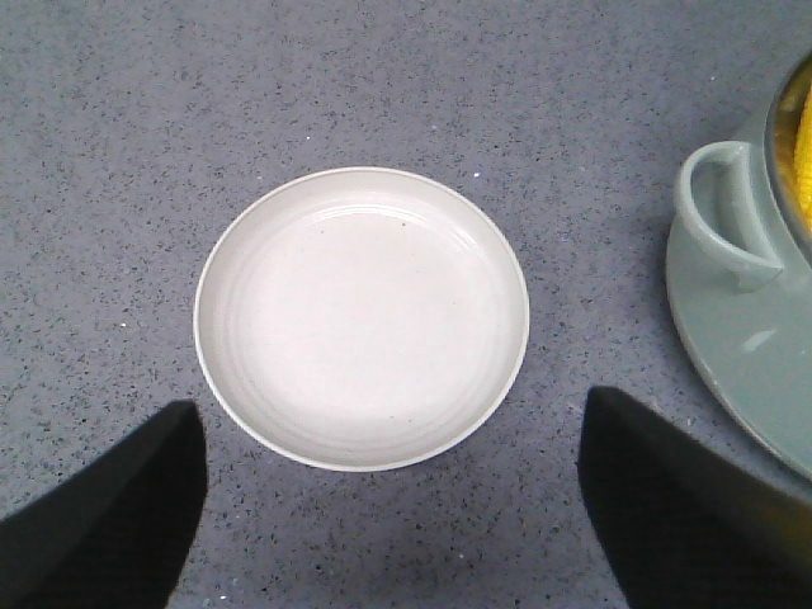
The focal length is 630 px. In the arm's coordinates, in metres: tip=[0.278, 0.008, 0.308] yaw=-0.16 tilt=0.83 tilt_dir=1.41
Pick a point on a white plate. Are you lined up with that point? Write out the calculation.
White plate: pixel (362, 319)
Where the gripper would land if lowered vertically: (382, 535)
Gap right in the picture ≈ -0.012 m
Gap up in the picture ≈ 0.121 m
Picture right, in the arm's axes = (cos(yaw), sin(yaw)) = (cos(-0.16), sin(-0.16)) = (0.987, -0.159)
Picture up, in the arm's axes = (-sin(yaw), cos(yaw)) = (0.159, 0.987)
Move = gap right × picture right + gap up × picture up = -0.012 × (0.987, -0.159) + 0.121 × (0.159, 0.987) = (0.007, 0.121) m
Goal = tip + move = (0.278, 0.008) + (0.007, 0.121) = (0.285, 0.129) m
Length of the move = √(0.007² + 0.121²) = 0.121 m
Lined up (within 0.02 m)? 0.121 ≥ 0.02, so no
